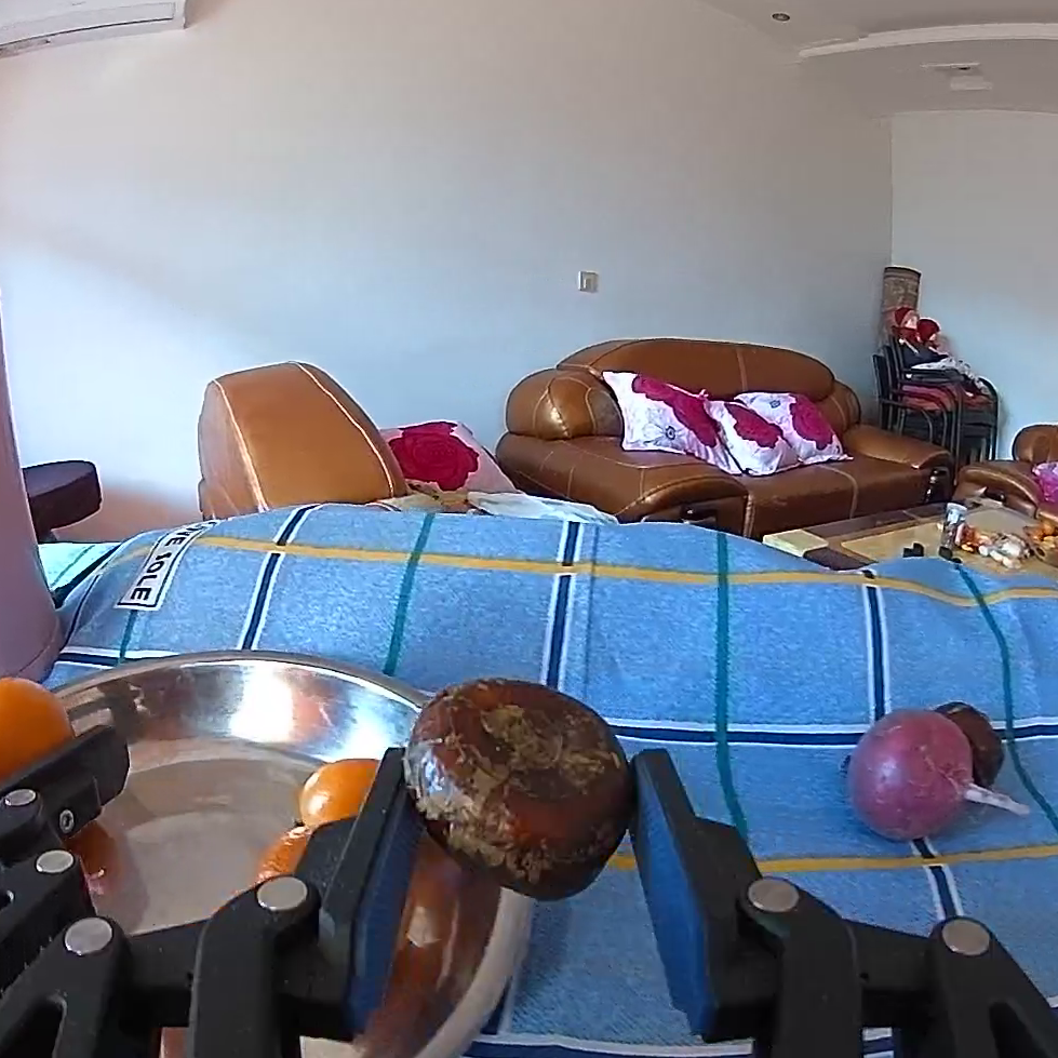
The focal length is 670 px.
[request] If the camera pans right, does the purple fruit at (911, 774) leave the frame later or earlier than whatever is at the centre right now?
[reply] later
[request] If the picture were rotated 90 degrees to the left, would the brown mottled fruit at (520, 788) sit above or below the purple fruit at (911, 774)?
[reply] below
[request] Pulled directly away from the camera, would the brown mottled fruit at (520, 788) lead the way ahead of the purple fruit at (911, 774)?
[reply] no
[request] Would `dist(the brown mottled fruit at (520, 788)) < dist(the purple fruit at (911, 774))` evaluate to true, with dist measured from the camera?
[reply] yes
